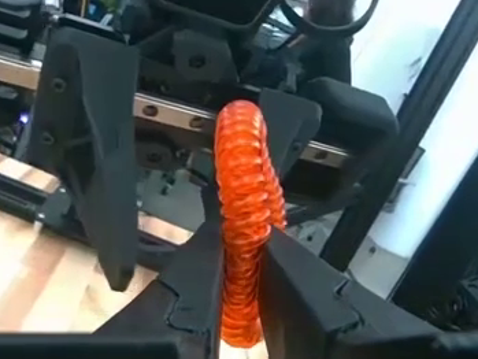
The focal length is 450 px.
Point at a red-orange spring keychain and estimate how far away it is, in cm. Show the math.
Location: (249, 191)
Edge pixels: (246, 101), (256, 342)
Size in the image = √((256 - 246)² + (342 - 101)²) = 241 px
True size ≈ 5.6 cm
Depth = focal length × true size / size in the image = 450 × 5.6 / 241 = 10.5 cm
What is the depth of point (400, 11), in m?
4.10
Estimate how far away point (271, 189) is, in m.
0.10
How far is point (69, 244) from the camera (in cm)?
62.3
